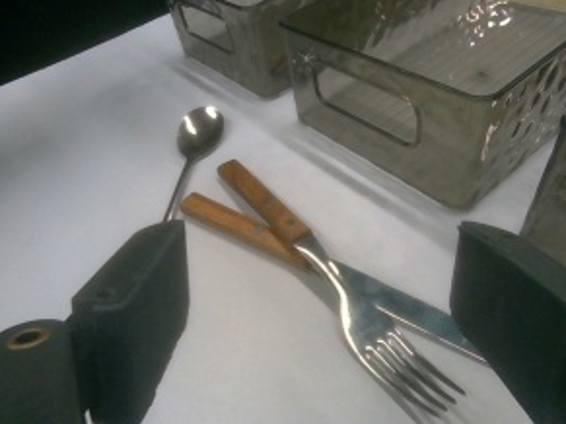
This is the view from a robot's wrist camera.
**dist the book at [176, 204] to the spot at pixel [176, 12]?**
no book in this image

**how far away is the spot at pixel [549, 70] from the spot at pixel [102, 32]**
approx. 42.5 inches

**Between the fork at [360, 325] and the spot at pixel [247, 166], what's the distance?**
approx. 5.7 inches

